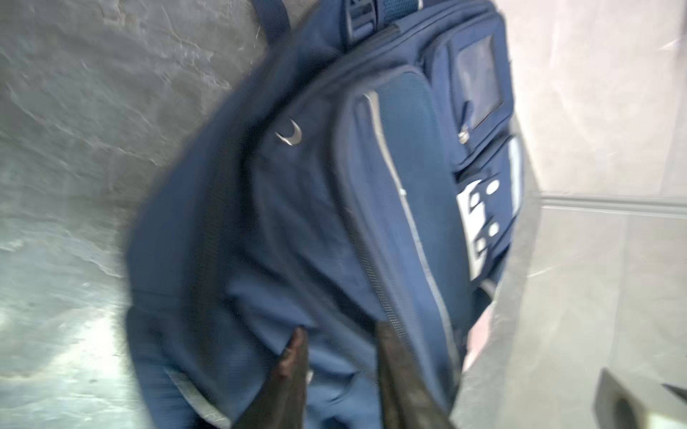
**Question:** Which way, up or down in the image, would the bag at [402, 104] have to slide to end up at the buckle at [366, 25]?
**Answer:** up

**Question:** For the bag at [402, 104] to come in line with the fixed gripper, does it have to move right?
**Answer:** no

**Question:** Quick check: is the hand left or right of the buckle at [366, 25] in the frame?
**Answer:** left

